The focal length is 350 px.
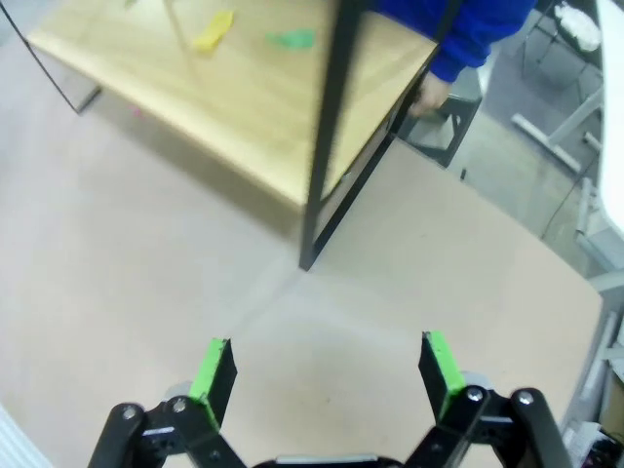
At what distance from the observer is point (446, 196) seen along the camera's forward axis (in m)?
0.41

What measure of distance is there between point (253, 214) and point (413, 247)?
184mm

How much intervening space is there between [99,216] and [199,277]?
0.15 meters

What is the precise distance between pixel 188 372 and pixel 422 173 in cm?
35.6

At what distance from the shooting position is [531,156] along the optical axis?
1.44 metres

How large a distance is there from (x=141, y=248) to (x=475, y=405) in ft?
1.22

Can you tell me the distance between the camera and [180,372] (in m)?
0.34

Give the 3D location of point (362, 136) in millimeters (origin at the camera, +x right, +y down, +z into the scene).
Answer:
(34, -74, 234)

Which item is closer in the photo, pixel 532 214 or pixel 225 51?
pixel 225 51

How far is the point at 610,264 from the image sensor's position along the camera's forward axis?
127.9 cm

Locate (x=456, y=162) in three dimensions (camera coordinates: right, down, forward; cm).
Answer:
(61.6, -34.4, 138.8)

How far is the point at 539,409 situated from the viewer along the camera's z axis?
0.254ft

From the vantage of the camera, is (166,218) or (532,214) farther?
(532,214)

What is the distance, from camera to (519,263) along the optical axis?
0.39 metres

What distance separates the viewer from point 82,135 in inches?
15.71

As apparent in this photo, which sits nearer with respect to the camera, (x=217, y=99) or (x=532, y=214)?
(x=217, y=99)

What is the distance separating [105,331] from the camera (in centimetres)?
33.9

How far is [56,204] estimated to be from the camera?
372mm

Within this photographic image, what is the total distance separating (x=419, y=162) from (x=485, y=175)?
115.7 centimetres

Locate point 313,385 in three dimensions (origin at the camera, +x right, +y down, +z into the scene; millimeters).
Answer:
(1, 147, 342)

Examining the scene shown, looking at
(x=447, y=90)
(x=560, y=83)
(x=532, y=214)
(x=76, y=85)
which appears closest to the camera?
(x=76, y=85)

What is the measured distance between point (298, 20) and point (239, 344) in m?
0.32

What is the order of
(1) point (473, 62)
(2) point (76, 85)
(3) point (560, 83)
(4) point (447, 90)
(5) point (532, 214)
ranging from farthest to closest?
(3) point (560, 83) → (5) point (532, 214) → (4) point (447, 90) → (1) point (473, 62) → (2) point (76, 85)
